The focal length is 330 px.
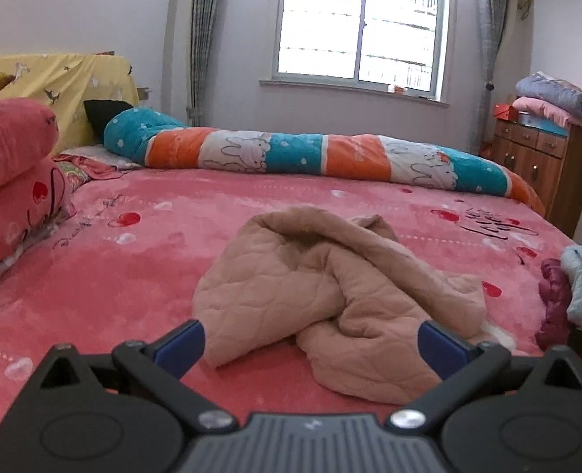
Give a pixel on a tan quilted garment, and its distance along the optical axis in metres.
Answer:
(327, 285), 0.394 metres

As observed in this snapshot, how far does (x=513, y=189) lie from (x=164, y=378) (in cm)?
130.8

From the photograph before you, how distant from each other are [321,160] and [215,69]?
1.666 m

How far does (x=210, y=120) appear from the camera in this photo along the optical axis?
7.762 feet

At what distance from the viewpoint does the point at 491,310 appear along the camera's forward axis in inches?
17.61

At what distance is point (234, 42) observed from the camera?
214.6 centimetres

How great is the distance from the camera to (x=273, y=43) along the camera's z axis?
2.149 m

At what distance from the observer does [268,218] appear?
0.468 m

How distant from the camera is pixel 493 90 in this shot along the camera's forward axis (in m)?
1.968

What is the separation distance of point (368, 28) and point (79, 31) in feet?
6.667

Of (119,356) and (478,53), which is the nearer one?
(119,356)

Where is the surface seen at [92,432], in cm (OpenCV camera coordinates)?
(-4.1, 3.9, 4.8)

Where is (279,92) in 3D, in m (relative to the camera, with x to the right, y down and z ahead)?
(-0.098, -1.074, 2.275)

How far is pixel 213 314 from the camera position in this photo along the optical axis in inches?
14.44

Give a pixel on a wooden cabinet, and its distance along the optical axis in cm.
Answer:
(542, 167), 142.8 cm

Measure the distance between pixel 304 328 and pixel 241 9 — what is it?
2.523m

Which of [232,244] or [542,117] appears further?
[542,117]

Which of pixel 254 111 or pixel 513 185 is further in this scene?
pixel 254 111

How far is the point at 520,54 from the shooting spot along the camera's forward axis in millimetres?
1795

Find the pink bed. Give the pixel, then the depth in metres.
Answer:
(139,273), 0.522 metres
